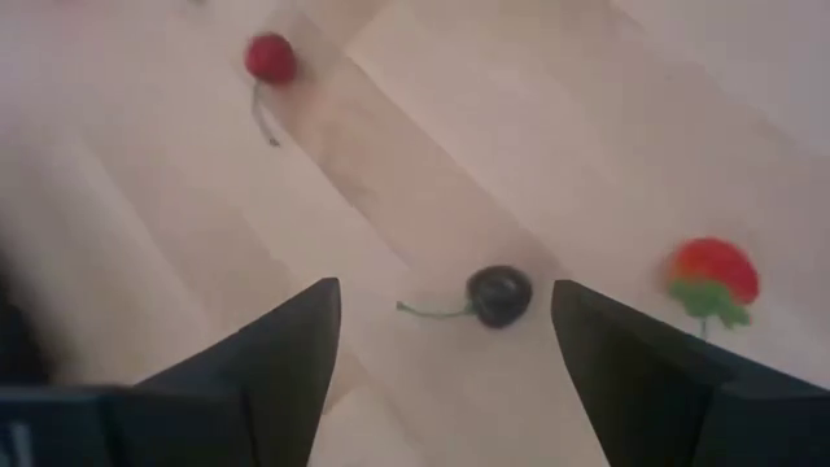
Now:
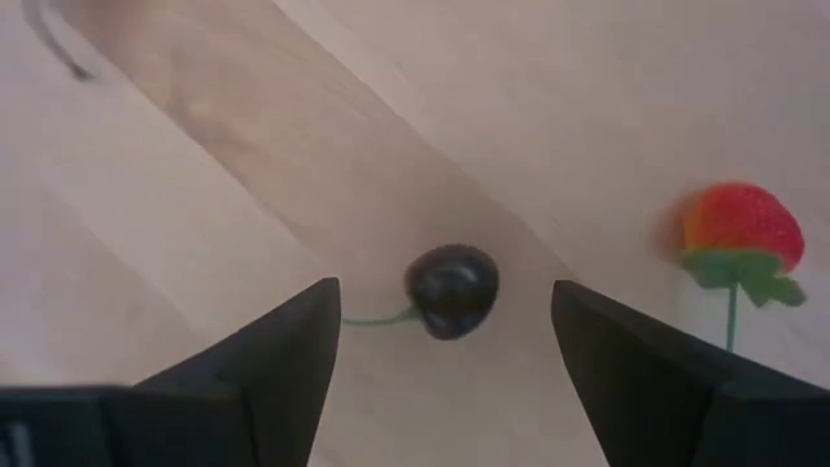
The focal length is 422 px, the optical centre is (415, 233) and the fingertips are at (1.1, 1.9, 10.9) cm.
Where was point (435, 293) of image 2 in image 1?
[486, 296]
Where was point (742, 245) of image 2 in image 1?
[714, 282]
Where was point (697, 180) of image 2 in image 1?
[684, 237]
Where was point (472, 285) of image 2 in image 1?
[512, 292]
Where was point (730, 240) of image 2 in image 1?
[706, 278]
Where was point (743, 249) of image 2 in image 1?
[715, 285]
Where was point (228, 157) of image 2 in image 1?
[355, 198]
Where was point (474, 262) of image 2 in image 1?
[515, 277]
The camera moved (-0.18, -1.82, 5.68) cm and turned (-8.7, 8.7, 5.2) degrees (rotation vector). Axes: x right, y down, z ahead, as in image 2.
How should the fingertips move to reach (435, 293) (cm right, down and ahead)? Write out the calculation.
Same point in image 1: (486, 296)
Lens distortion: small
Corrected for the turn = (486, 296) rotated by (8.7, -8.7, -5.2) degrees = (423, 227)
Shift in y = 227 - 293 = -66 px
Pixels from centre = 227 - 233 = -6 px
Depth = (focal length * move down - pixels from centre * move ahead) / shift = (422 * (-1.82) - (-6) * 5.68) / (-66) = (-768.04 - (-34.08)) / (-66) = -733.96 / (-66) = 11.1 cm
Right of the camera = (x - centre x) * depth / focal length = (435 - 415) * 11.1 / 422 = 0.5 cm
Down from the camera = (y - centre y) * depth / focal length = (293 - 233) * 11.1 / 422 = 1.6 cm
From the fingertips = (right, down, depth) - fingertips = (0.5, 1.6, 11.1) - (1.1, 1.9, 10.9) = (-0.6, -0.3, 0.2) cm
Between the fingers? yes
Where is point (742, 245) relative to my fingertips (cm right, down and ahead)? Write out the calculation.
Same point in image 1: (714, 282)
Lens distortion: small
Corrected for the turn = (714, 282) rotated by (8.7, -8.7, -5.2) degrees = (626, 194)
Shift in x = 626 - 742 = -116 px
Pixels from centre = 626 - 415 = 211 px
Depth = (focal length * move right - pixels from centre * move ahead) / shift = (422 * (-0.18) - 211 * 5.68) / (-116) = (-75.96 - 1198.48) / (-116) = -1274.44 / (-116) = 11.0 cm
Right of the camera = (x - centre x) * depth / focal length = (742 - 415) * 11.0 / 422 = 8.5 cm
Down from the camera = (y - centre y) * depth / focal length = (245 - 233) * 11.0 / 422 = 0.3 cm
From the fingertips = (right, down, depth) - fingertips = (8.5, 0.3, 11.0) - (1.1, 1.9, 10.9) = (7.4, -1.6, 0.1) cm
Between the fingers? no
